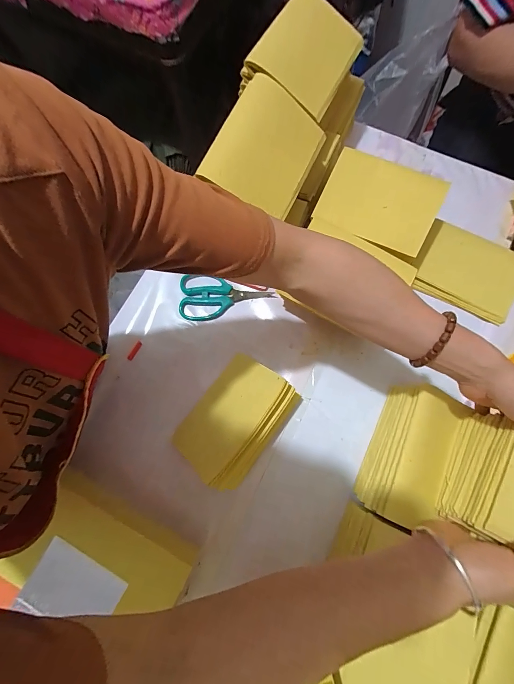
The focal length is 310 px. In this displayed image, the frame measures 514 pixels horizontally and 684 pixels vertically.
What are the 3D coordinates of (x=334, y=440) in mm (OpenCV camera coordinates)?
(114, 145, 447)

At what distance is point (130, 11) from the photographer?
0.841 m

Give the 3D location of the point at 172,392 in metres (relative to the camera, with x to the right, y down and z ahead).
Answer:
(-0.136, 0.082, 0.501)

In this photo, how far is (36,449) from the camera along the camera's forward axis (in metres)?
0.258

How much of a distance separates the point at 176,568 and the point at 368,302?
372mm

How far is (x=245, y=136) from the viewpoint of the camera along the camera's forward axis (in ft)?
1.572

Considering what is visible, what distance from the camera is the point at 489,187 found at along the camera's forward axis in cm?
54.6

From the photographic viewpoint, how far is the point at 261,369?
424mm

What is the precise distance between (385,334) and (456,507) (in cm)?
20.0

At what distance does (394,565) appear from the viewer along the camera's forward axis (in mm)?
229

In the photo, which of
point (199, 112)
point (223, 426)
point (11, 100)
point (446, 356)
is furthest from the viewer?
point (199, 112)

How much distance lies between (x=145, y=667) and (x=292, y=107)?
1.849 ft

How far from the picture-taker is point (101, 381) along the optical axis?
1.596ft

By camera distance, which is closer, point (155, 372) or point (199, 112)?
point (155, 372)

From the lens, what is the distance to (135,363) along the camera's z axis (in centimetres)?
49.7

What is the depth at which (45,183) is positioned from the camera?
16.3 cm

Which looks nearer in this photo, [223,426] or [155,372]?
[223,426]

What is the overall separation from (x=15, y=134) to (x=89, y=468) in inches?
16.84

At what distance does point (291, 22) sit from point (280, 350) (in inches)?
19.89

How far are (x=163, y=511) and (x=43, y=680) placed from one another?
0.289 m

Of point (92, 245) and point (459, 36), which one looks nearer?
point (92, 245)

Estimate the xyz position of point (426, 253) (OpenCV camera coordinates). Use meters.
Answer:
(0.287, -0.149, 0.507)

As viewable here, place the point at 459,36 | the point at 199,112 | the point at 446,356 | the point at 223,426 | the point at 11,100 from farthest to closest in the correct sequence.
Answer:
the point at 199,112 → the point at 459,36 → the point at 223,426 → the point at 446,356 → the point at 11,100
